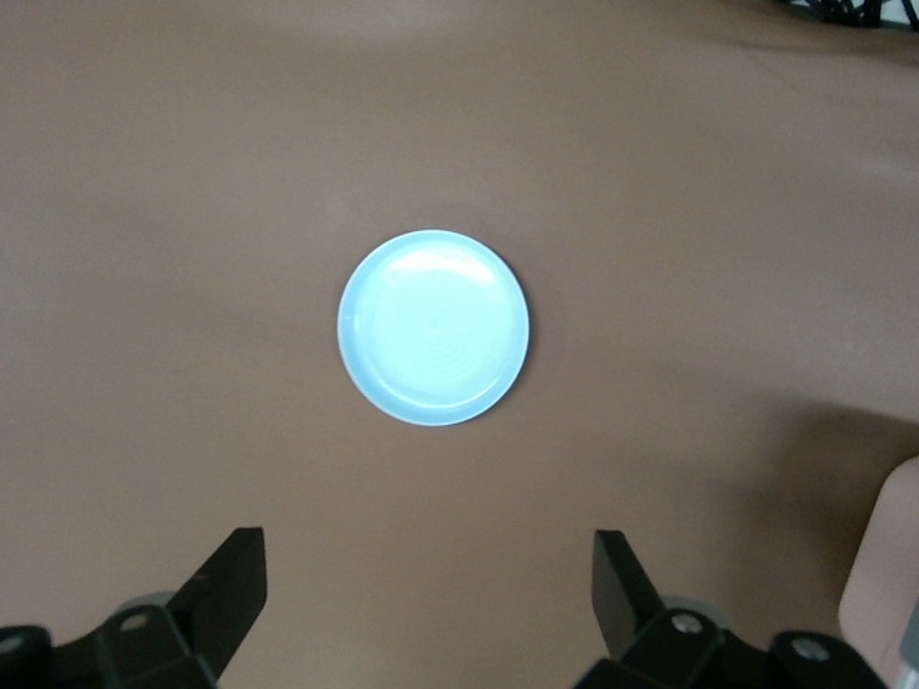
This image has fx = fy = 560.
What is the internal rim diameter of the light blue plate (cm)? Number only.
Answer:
17
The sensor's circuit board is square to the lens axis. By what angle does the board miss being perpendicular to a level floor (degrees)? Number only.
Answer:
78
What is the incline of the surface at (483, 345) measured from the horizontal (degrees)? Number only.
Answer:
5
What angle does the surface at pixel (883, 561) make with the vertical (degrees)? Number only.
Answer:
10
